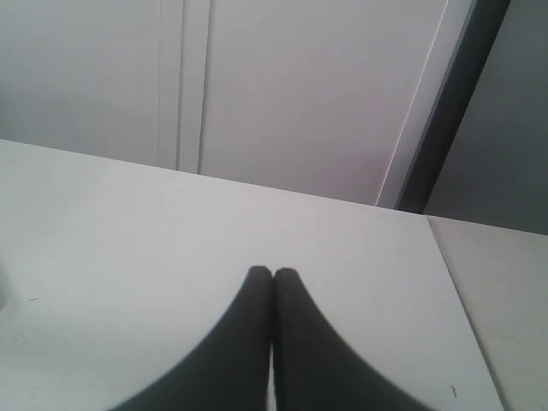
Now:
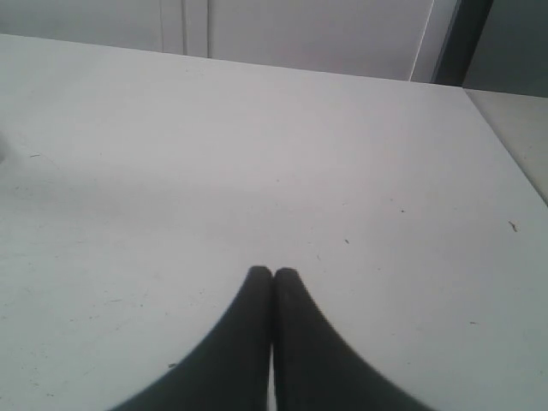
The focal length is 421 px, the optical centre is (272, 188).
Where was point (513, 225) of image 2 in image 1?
[453, 389]
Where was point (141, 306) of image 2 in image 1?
out of view
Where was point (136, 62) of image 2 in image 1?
[132, 180]
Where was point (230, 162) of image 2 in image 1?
[209, 307]
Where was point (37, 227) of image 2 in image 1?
[31, 387]
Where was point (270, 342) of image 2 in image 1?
on the gripper
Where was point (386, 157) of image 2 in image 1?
[349, 302]
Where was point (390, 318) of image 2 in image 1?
out of view
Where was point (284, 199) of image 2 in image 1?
hidden
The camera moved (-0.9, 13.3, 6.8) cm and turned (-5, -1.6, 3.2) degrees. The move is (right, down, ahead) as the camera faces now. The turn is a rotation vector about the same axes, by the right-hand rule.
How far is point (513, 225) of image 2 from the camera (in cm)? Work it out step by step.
Match in image 1: (453, 389)
Lens distortion: small
Without the rotation = (453, 389) rotated by (5, 1.6, -3.2) degrees = (470, 337)
Parallax in y = 337 - 225 = 112 px
Pixels from centre = 337 - 188 = 149 px
Depth = (focal length * move down - pixels from centre * move ahead) / parallax = (421 * 13.3 - 149 * 6.8) / 112 = (5599.3 - 1013.2) / 112 = 4586.1 / 112 = 40.9 cm
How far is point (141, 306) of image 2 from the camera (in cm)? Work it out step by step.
Match in image 1: out of view, so can't triangulate
Depth ≈ 30.6 cm
